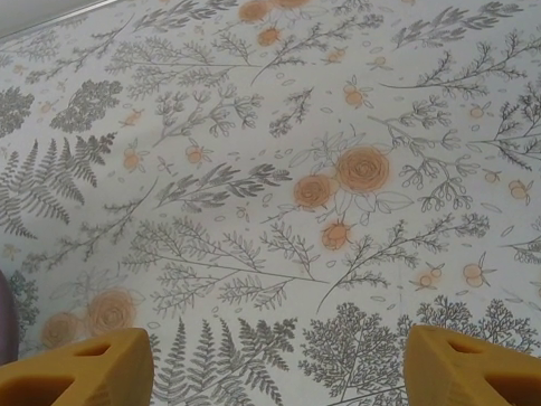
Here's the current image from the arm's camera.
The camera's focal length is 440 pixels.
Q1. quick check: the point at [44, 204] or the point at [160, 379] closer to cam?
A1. the point at [160, 379]

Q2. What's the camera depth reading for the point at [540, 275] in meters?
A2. approximately 0.276 m

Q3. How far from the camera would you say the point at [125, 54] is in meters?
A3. approximately 0.431 m

